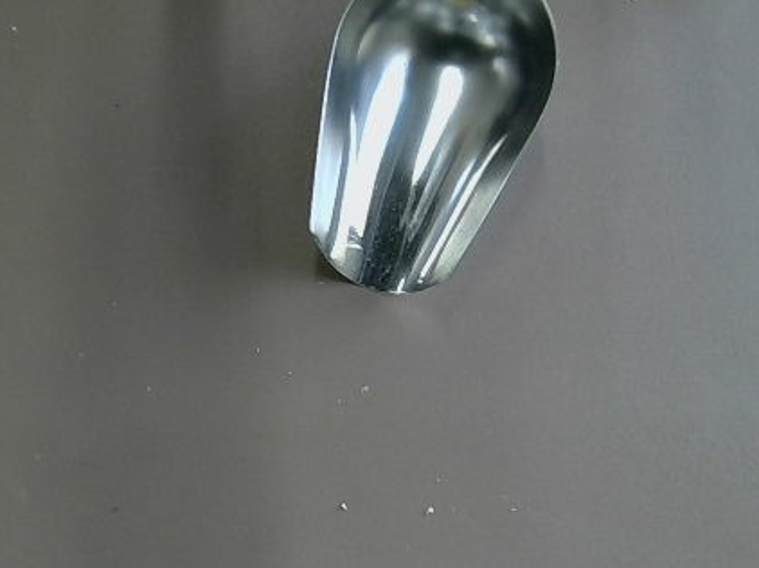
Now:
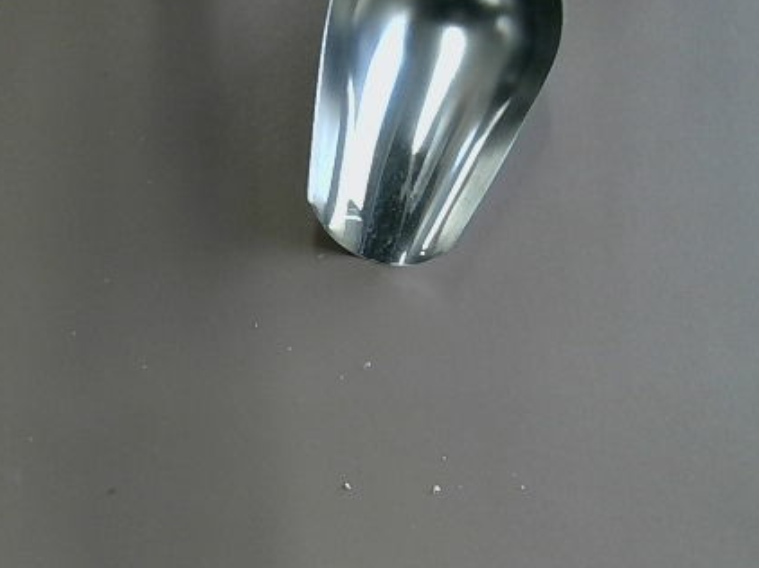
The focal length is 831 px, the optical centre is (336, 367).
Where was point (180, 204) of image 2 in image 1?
[186, 231]
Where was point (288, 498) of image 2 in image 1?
[287, 517]
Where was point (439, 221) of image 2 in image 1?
[436, 251]
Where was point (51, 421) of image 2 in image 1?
[57, 439]
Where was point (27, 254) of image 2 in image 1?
[37, 277]
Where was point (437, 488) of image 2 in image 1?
[431, 509]
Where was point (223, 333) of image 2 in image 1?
[226, 356]
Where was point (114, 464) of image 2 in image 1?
[117, 482]
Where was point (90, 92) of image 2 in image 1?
[101, 122]
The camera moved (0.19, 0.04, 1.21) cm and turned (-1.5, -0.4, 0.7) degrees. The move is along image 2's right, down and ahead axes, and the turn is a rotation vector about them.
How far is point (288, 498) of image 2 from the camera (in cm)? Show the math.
Same point in image 1: (287, 517)
Lens distortion: small
With the camera's turn undone = (287, 517) rotated by (1.5, 0.4, -0.7) degrees = (295, 495)
Shift in x = 295 - 288 = 7 px, too small to triangulate
Depth ≈ 36.6 cm
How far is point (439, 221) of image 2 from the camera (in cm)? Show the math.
Same point in image 1: (436, 251)
Lens distortion: small
With the camera's turn undone = (436, 251) rotated by (1.5, 0.4, -0.7) degrees = (441, 227)
Shift in y = 227 - 221 = 6 px, too small to triangulate
Depth ≈ 35.2 cm
